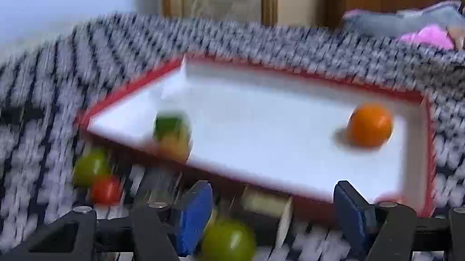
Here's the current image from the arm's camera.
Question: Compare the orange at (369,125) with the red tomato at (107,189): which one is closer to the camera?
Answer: The red tomato.

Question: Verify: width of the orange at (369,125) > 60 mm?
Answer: No.

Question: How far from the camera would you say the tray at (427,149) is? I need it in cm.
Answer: 28 cm.

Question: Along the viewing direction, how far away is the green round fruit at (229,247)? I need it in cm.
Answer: 19 cm.

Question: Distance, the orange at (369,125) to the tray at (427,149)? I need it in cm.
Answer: 6 cm.

